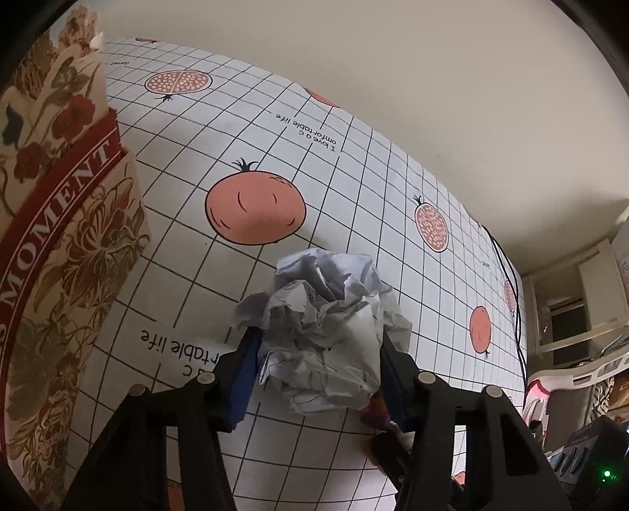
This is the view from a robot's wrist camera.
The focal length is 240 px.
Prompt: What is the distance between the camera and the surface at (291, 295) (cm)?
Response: 9.5 cm.

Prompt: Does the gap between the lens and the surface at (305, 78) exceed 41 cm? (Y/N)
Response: N.

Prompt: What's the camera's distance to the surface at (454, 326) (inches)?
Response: 8.6 in.

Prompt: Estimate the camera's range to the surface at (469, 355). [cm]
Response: 22.1 cm.

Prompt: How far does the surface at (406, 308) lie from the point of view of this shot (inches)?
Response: 7.6 in.

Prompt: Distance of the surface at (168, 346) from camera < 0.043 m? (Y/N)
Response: N.

